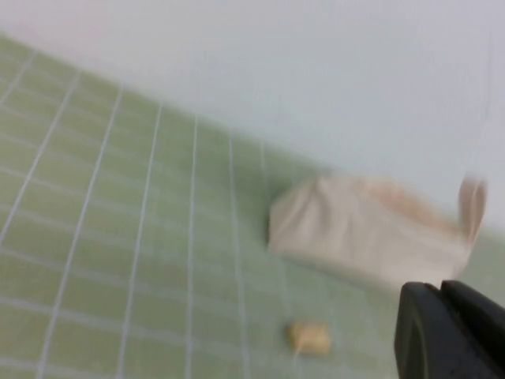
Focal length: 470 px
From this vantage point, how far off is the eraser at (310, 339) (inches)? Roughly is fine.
16 inches

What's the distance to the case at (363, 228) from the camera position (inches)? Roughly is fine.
18 inches

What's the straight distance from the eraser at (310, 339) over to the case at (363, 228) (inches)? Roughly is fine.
5 inches

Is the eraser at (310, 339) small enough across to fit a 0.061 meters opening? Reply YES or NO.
YES

